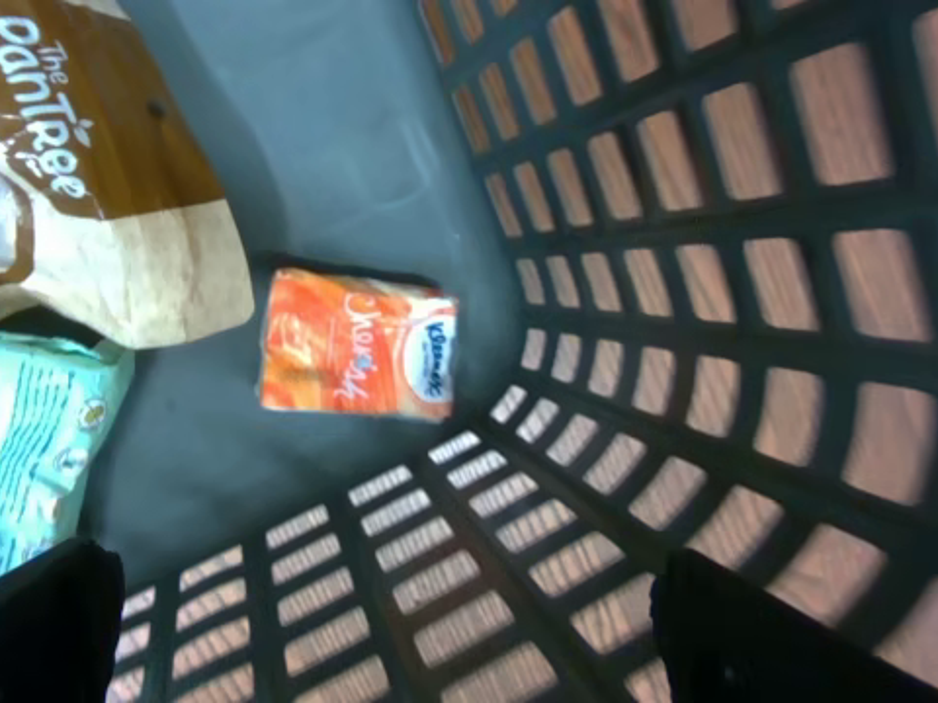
What's the orange packet @ (362, 330)'s width?
=> The orange packet @ (362, 330) has a width of 5.0 centimetres.
Need to know how long the orange packet @ (362, 330) is before moving on.
=> End to end, the orange packet @ (362, 330) spans about 7.2 centimetres.
what depth is the orange packet @ (362, 330) at
=> The orange packet @ (362, 330) lies at roughly 23.8 centimetres from the camera.
